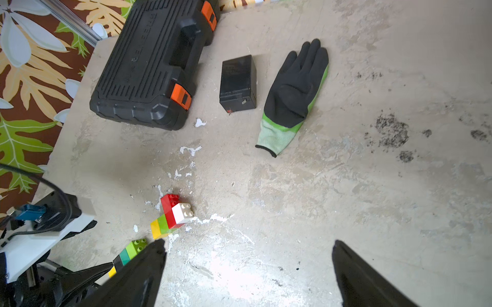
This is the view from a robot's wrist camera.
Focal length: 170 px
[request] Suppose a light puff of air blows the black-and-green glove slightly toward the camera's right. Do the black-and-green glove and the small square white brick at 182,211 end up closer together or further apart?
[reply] Further apart
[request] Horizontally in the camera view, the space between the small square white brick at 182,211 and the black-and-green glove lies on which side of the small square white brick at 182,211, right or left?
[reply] Right
